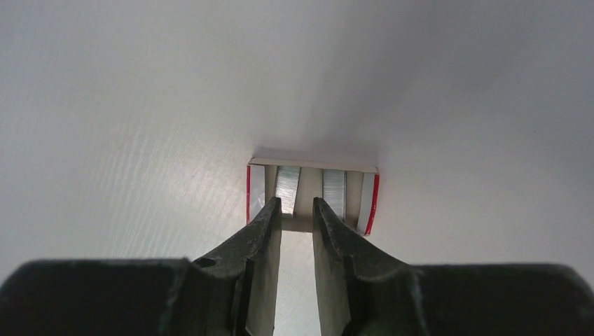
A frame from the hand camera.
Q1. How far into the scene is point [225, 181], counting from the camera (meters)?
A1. 0.168

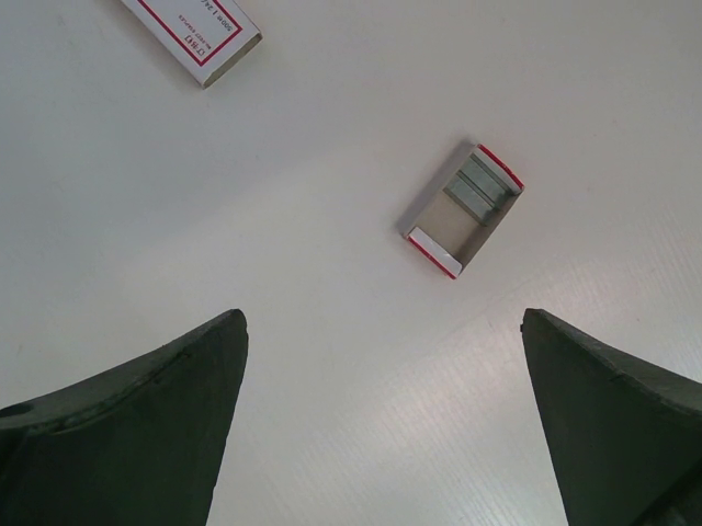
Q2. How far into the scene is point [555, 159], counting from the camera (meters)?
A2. 0.277

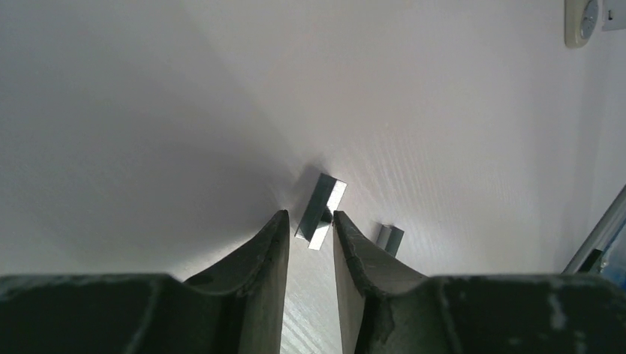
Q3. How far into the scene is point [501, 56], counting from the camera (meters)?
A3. 0.218

